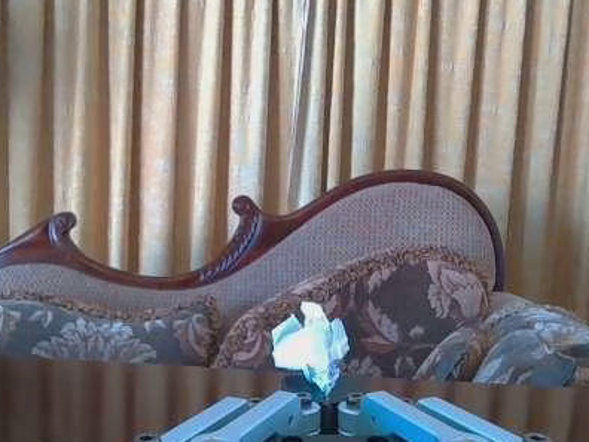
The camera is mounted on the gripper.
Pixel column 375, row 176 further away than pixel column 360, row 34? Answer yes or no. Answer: No
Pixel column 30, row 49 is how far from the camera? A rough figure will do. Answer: 228 centimetres
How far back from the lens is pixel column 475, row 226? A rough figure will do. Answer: 175 centimetres
